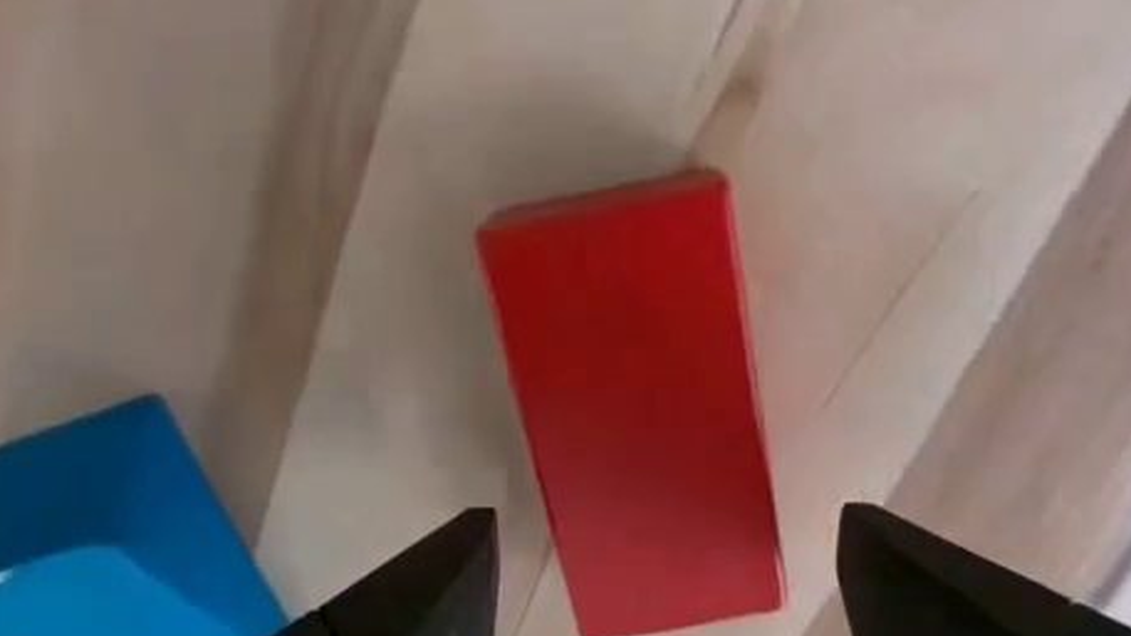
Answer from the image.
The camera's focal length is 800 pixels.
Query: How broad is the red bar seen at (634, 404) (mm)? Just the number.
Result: 29
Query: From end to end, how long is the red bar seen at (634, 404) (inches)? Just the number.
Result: 2.4
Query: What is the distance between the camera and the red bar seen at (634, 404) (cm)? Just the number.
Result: 10.0
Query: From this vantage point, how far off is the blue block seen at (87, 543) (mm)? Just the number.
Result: 99
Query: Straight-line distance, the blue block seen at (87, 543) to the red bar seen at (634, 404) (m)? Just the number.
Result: 0.070
